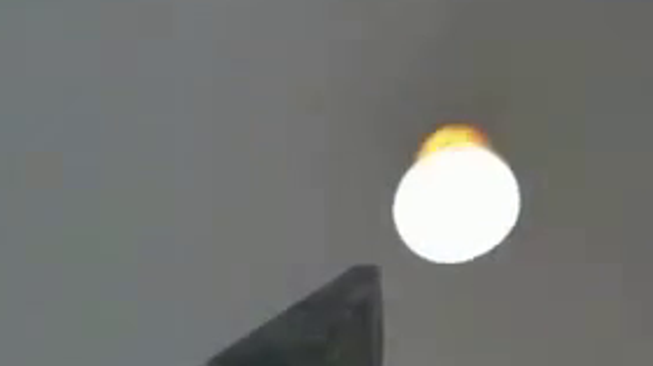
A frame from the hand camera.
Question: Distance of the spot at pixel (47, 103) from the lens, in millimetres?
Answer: 245 millimetres

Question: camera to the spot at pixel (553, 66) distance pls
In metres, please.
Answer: 0.220 metres

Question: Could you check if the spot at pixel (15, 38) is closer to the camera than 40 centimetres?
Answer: Yep

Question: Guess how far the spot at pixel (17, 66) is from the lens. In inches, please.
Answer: 9.6 inches

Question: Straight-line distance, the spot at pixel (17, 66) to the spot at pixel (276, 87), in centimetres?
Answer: 7.6 centimetres

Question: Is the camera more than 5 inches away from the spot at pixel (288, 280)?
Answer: Yep

